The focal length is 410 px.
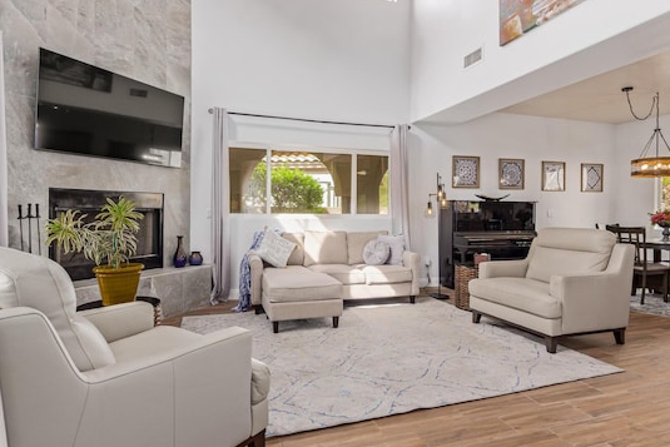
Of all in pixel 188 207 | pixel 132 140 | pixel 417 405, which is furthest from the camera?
pixel 188 207

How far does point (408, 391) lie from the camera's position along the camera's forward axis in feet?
8.65

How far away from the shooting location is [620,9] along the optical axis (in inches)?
119

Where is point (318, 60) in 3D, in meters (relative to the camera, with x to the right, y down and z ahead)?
(-0.23, -2.31, 5.75)

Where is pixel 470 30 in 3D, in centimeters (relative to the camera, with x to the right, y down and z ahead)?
(156, -223, 470)

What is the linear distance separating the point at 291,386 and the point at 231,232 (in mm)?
3099

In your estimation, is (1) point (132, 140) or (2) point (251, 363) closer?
(2) point (251, 363)

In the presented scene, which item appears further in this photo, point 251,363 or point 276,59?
point 276,59

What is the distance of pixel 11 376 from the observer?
3.66 feet

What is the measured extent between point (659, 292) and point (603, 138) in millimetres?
3234

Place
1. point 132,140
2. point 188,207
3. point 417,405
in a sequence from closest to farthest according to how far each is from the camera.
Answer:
point 417,405 < point 132,140 < point 188,207

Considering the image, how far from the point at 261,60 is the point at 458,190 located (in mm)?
3611

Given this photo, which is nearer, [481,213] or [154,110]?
[154,110]

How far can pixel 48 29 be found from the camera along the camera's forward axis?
3681mm

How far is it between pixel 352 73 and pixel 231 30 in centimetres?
178

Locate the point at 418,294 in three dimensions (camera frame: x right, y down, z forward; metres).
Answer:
(1.11, 0.94, 5.47)

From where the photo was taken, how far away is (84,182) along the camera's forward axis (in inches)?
159

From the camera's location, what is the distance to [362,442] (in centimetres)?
207

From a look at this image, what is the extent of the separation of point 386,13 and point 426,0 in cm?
62

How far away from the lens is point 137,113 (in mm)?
4405

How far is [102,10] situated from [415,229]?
4823 millimetres

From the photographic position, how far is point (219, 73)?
5295 millimetres

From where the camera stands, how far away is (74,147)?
3850 millimetres
